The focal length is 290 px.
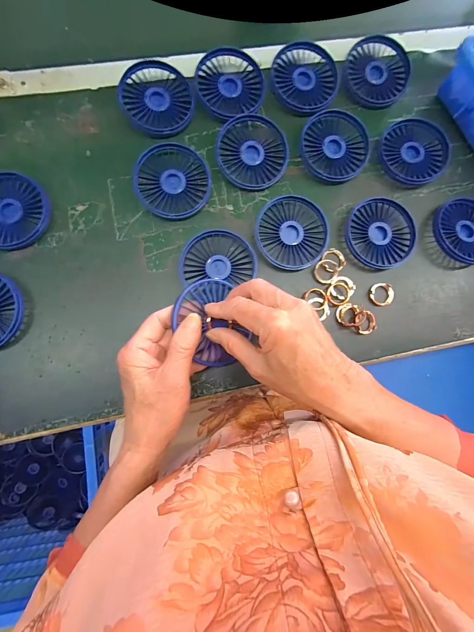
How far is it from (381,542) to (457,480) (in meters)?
0.075

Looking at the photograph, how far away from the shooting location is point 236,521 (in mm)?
191

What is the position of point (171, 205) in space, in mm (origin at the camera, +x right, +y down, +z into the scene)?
(-78, -131, 343)

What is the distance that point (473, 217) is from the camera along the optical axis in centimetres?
37.4

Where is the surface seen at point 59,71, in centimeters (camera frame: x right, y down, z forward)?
(-22.6, -31.1, 36.8)

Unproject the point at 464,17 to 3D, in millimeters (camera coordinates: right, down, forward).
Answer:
(358, -470, 456)

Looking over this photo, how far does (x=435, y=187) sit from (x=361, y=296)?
0.182 metres

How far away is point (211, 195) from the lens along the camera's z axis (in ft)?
1.169

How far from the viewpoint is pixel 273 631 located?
0.438 feet

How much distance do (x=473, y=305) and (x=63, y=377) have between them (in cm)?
49.9

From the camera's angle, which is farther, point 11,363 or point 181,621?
point 11,363

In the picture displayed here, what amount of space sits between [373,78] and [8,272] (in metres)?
0.514

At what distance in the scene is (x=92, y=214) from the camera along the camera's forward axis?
0.342 metres

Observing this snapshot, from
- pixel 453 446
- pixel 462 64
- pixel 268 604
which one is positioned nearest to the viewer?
pixel 268 604

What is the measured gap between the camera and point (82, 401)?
0.319 metres

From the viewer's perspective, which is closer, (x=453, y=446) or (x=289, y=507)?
(x=289, y=507)

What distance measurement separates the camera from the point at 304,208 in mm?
368

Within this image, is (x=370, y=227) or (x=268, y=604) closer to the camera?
(x=268, y=604)

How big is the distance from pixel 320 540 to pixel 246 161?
0.373m

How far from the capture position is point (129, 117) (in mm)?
344

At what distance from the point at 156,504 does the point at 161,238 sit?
0.881ft

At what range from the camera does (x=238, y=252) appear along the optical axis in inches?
13.68

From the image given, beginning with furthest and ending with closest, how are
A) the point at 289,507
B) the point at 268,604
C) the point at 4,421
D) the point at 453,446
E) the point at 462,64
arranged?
the point at 462,64
the point at 4,421
the point at 453,446
the point at 289,507
the point at 268,604
